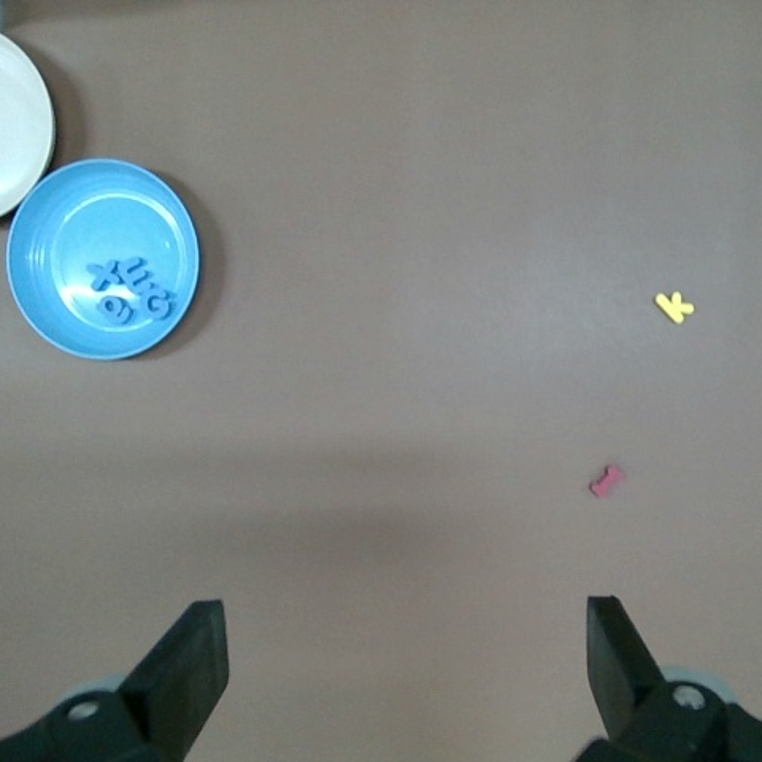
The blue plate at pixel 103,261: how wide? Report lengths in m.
0.195 m.
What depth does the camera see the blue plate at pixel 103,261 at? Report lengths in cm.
62.6 cm.
